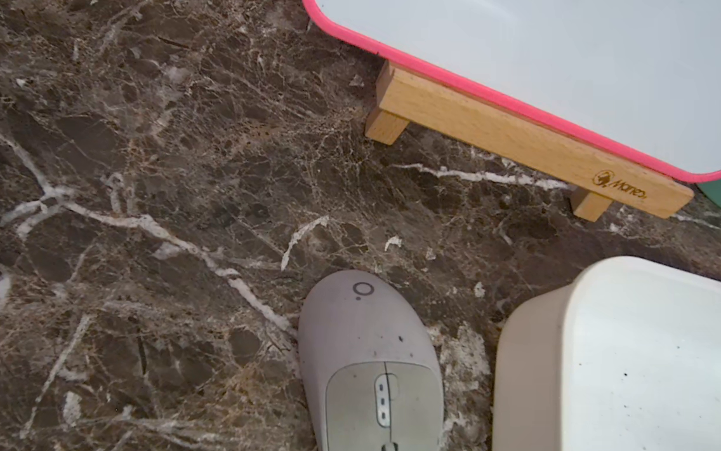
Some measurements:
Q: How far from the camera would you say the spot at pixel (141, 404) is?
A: Approx. 18.3 centimeters
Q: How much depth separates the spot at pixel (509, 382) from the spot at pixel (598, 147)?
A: Approx. 3.6 centimeters
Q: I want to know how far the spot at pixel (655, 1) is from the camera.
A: Approx. 21.7 centimeters
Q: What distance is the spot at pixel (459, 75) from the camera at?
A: Approx. 23.6 centimeters
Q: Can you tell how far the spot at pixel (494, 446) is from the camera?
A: Approx. 23.0 centimeters
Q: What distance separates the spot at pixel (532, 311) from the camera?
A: Approx. 23.0 centimeters
